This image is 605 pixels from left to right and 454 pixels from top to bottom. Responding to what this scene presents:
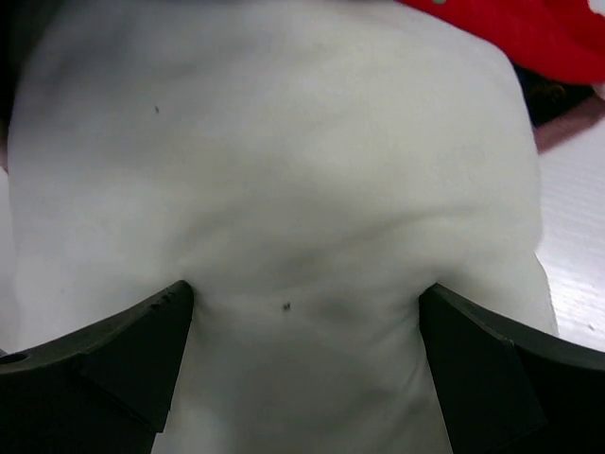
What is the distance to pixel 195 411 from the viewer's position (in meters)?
0.145

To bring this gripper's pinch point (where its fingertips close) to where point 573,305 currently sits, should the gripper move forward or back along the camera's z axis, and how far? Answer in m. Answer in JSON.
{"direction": "forward", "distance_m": 0.094}

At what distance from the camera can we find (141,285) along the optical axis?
0.476 ft

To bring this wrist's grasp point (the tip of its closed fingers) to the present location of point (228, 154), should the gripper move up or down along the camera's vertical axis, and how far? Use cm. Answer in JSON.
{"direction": "up", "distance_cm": 5.2}

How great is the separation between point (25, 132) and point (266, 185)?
0.364 feet

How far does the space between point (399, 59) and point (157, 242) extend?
11.8 centimetres

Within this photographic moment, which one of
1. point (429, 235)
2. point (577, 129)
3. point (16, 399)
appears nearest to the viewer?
point (16, 399)

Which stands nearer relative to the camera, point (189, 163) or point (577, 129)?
point (189, 163)

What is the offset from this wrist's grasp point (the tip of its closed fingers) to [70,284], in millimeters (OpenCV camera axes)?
(-94, -1, 0)

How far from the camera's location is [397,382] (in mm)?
137

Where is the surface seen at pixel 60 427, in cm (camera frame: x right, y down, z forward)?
(-4.6, 3.7, 6.9)

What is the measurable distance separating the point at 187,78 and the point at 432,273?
11.9cm

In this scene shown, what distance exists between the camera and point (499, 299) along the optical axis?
0.438 ft

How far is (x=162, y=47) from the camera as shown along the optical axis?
0.147m

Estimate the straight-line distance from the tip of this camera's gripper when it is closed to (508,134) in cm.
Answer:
10.3

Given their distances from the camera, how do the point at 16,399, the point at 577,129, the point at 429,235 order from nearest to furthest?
the point at 16,399
the point at 429,235
the point at 577,129

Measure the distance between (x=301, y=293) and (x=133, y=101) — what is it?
0.101 meters

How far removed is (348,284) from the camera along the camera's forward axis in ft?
0.441

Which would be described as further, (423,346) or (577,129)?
(577,129)

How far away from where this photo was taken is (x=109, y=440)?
0.086m

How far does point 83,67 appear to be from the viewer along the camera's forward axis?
0.154 m

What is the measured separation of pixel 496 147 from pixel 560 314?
6.42 inches

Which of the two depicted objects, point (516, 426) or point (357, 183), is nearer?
point (516, 426)

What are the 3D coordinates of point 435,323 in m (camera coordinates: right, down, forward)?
(0.043, 0.031, 0.124)

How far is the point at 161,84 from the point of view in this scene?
0.146 m

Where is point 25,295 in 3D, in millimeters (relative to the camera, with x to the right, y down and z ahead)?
(-118, 28, 154)

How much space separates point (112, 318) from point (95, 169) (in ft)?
0.250
